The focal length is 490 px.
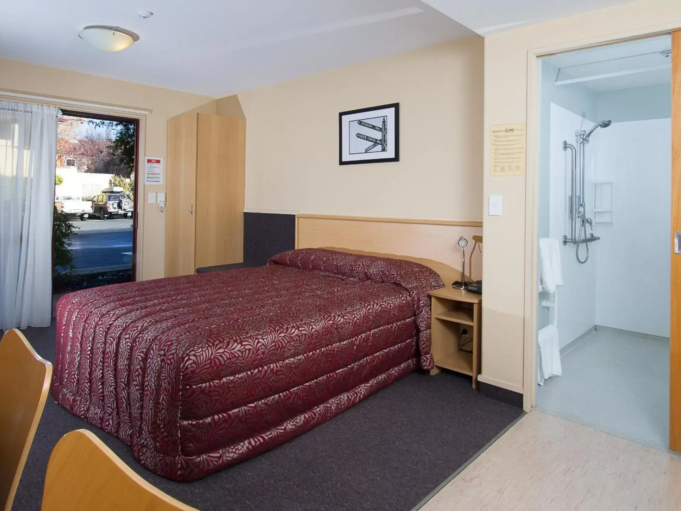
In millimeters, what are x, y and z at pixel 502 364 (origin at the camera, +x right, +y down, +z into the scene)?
(955, 643, 2838)

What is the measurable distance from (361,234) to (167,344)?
7.64 ft

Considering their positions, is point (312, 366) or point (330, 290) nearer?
point (312, 366)

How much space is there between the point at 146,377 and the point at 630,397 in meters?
2.68

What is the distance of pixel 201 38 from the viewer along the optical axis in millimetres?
3629

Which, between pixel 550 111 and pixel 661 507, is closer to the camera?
pixel 661 507

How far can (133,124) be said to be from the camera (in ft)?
16.7

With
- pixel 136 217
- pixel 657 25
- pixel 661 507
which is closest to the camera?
pixel 661 507

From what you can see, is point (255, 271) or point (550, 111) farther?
point (255, 271)

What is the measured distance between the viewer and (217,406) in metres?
2.03

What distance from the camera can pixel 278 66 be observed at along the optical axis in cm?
431

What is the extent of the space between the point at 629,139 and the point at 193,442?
3891 millimetres

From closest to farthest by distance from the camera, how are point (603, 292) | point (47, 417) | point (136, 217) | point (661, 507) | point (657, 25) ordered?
point (661, 507)
point (657, 25)
point (47, 417)
point (603, 292)
point (136, 217)

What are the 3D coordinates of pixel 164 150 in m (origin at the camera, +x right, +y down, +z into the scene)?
(-1.85, -1.10, 5.19)

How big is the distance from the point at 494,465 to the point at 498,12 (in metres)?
2.19

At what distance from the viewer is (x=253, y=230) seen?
522cm

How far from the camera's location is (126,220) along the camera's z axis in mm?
5129

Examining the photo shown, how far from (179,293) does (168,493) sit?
50.3 inches

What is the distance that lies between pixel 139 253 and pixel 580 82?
14.2ft

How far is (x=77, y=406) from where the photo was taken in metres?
2.58

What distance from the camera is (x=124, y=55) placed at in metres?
4.07

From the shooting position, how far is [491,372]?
2888 millimetres

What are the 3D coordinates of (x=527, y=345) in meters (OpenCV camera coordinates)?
(1.06, 0.51, 2.72)
